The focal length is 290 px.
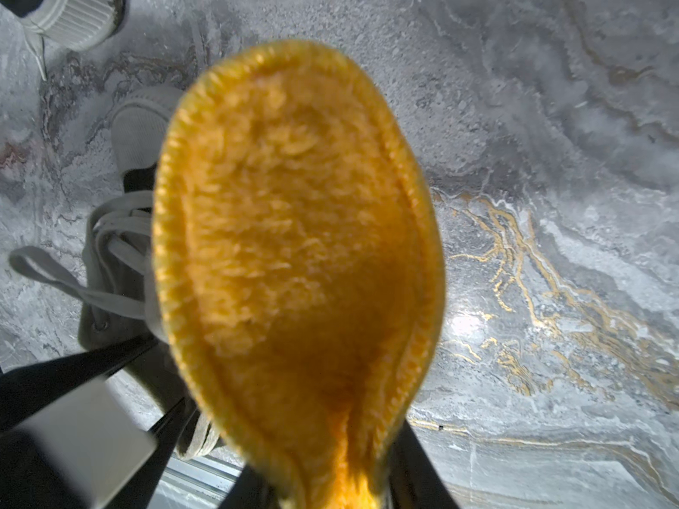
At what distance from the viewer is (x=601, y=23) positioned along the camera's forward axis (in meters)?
0.127

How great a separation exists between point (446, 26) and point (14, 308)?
2.051 ft

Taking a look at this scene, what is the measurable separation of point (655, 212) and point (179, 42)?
0.299 metres

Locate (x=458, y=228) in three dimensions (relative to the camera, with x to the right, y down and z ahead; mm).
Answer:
(70, -14, 169)

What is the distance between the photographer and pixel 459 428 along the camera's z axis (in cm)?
20.2

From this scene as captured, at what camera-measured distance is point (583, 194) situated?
145 mm

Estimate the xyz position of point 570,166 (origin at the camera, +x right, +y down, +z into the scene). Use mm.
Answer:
(115, -41, 143)

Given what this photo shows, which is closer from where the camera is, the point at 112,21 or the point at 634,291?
the point at 634,291

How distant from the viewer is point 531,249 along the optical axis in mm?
159

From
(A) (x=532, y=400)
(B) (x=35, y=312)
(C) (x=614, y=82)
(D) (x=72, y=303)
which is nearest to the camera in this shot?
(C) (x=614, y=82)

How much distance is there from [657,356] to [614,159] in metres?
0.099

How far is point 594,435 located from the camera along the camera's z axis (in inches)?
6.77

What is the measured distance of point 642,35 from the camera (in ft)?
0.404

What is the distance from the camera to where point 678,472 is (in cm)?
16.2

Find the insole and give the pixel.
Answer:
(297, 243)

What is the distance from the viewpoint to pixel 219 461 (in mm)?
316

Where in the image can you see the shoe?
(118, 247)

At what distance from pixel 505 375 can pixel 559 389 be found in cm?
2.9

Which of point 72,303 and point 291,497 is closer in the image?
point 291,497
